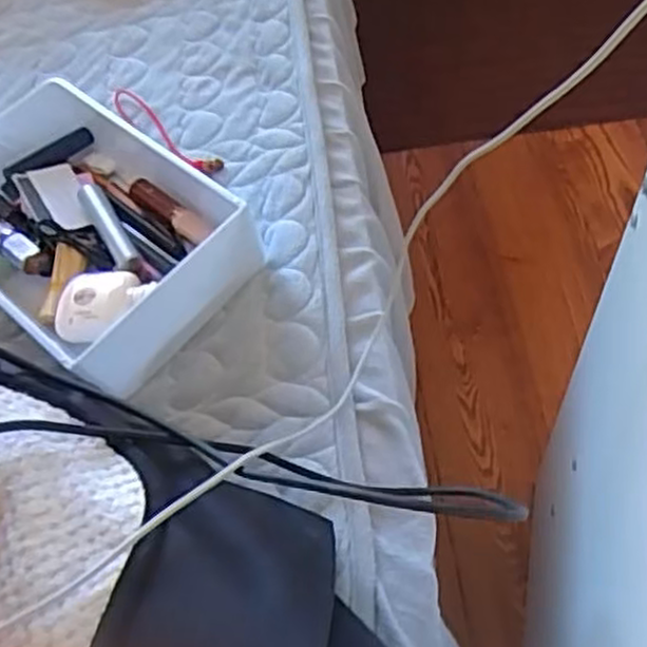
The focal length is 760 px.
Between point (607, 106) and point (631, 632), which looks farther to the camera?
point (607, 106)

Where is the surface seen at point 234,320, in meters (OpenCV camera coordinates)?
(-0.059, -0.004, 0.545)

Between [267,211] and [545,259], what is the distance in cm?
59.4

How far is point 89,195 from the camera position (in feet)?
1.94

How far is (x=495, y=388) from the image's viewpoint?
3.236ft

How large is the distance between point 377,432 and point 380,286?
0.11 meters

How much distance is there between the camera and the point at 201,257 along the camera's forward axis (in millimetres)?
505

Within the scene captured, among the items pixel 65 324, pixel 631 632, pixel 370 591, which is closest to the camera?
pixel 631 632

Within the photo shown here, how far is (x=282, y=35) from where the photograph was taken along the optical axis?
0.66m

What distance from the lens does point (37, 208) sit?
59.9 centimetres

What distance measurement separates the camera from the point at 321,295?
54.0 centimetres

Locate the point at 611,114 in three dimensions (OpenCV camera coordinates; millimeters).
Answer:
(463, -335, 1140)

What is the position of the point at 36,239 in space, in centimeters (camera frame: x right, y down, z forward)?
(-20.3, -6.4, 58.5)

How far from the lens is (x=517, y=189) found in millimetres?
1101

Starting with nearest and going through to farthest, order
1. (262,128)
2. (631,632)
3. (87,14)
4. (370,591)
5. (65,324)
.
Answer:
(631,632), (370,591), (65,324), (262,128), (87,14)

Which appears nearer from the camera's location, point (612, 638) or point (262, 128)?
point (612, 638)

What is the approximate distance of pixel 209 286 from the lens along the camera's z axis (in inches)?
20.87

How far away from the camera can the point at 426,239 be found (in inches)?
42.13

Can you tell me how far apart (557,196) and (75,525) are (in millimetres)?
896

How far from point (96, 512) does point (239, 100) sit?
384 millimetres

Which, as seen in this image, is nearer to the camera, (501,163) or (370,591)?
(370,591)

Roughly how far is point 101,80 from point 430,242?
52.8 centimetres

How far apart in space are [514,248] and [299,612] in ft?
2.55
